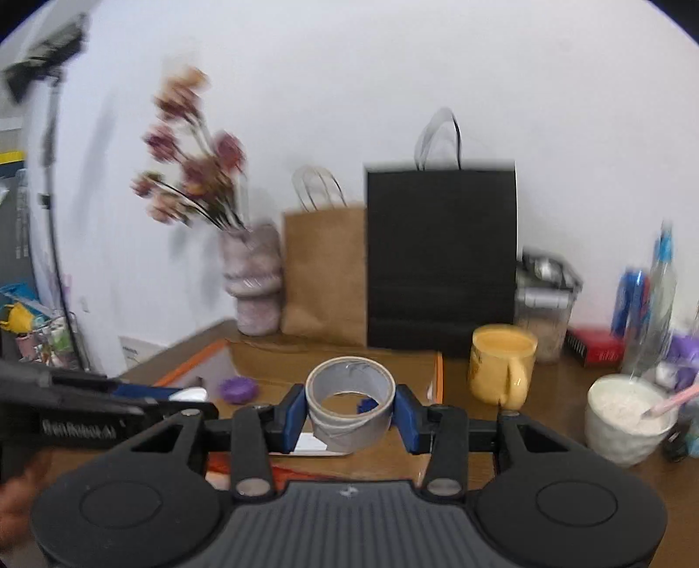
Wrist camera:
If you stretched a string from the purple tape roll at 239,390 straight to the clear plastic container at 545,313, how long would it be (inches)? 19.1 in
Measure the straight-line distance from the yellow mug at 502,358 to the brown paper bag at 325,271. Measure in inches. 14.7 in
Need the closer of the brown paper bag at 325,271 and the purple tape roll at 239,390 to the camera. The purple tape roll
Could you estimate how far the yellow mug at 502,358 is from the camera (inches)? 14.7 in
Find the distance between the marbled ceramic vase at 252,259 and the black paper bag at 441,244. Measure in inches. 14.6 in
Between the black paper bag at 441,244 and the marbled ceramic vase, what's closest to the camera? The black paper bag
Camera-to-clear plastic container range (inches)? 18.0 in
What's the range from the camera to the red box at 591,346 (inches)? 17.2 in
